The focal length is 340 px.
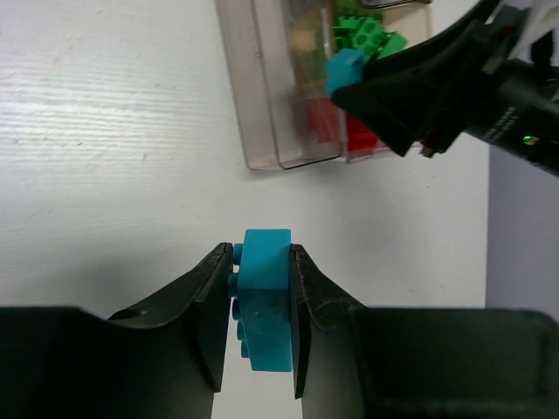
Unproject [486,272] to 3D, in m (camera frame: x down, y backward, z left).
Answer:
(0.122, -0.691, -0.436)

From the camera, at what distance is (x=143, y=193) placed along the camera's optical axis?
0.975 feet

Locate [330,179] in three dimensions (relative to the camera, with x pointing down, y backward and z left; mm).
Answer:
(-40, -415, -70)

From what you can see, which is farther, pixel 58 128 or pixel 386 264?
pixel 386 264

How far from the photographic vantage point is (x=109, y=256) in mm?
286

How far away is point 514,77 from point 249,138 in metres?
0.22

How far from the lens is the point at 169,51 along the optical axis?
29.9 cm

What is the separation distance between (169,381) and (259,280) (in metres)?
0.07

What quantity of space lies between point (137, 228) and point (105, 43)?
15.2 centimetres

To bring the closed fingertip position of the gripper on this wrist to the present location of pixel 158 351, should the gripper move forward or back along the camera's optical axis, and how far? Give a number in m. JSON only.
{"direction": "back", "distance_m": 0.095}

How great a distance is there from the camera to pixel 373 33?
37.2 cm

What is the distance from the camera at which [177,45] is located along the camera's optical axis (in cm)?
30.3

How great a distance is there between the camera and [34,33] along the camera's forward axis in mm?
246

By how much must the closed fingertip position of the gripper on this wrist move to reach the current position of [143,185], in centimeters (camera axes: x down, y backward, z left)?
(-4.0, -14.7, 10.7)

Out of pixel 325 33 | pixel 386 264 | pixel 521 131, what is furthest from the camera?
pixel 386 264

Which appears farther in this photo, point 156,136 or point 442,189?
point 442,189

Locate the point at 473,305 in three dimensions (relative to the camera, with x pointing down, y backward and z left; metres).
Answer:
(0.175, -0.637, -0.376)

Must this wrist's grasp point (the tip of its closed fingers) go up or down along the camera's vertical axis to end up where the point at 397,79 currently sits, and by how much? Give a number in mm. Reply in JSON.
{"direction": "up", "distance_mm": 112}

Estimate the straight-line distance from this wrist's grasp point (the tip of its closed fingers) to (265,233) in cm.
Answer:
0.9

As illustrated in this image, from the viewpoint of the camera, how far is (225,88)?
1.087ft

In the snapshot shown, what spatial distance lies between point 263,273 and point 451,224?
534 millimetres

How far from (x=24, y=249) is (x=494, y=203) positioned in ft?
2.46

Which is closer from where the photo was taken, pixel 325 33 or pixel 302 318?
pixel 302 318

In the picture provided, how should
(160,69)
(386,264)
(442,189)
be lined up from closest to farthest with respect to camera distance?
(160,69) → (386,264) → (442,189)

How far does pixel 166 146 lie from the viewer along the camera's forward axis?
0.30 metres

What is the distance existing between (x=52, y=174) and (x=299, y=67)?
0.26 m

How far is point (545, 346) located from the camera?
0.03 m
